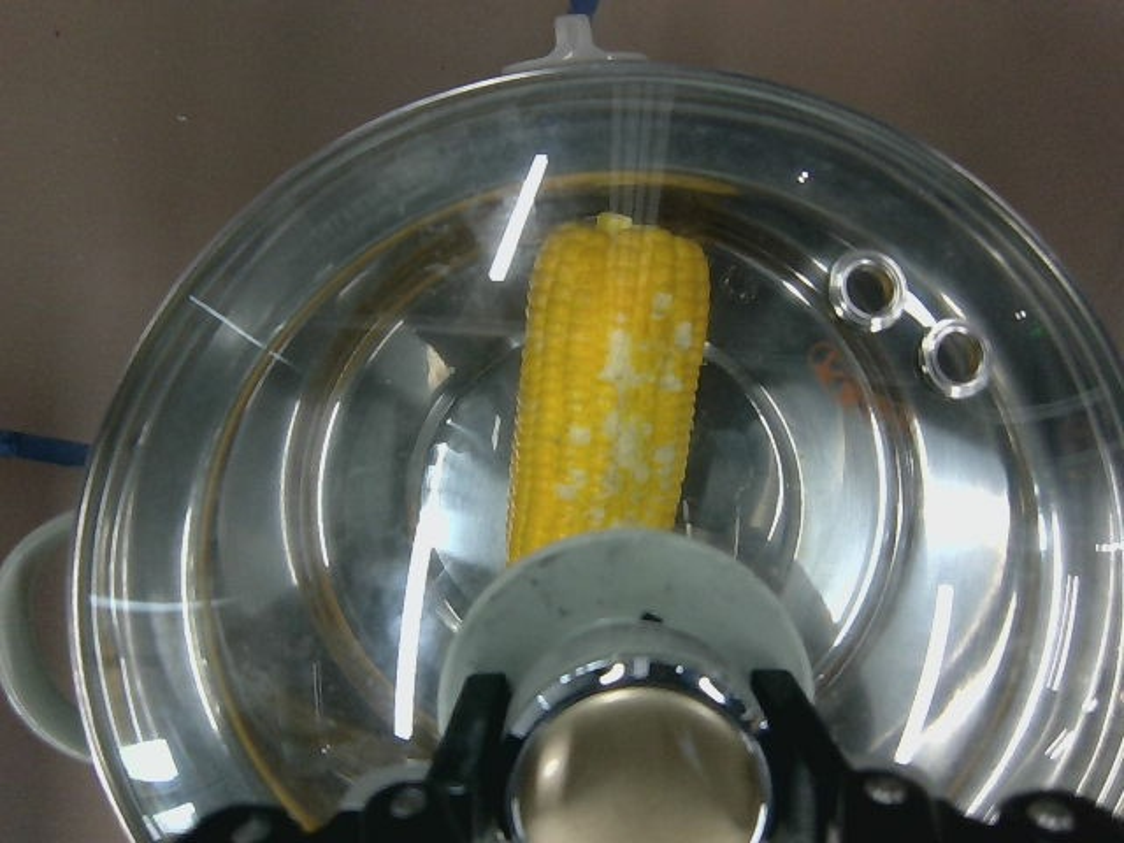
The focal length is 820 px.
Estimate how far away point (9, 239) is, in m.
0.300
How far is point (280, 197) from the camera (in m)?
0.177
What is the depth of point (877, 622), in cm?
25.6
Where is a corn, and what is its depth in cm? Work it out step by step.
Pixel: (619, 302)
Edge pixels: (521, 384), (692, 403)
Span in the image = √((692 - 521)² + (403 - 384)²) = 172 px
Actual span ≈ 4.8 cm
Depth = focal length × actual span / span in the image = 820 × 4.8 / 172 = 22.9 cm
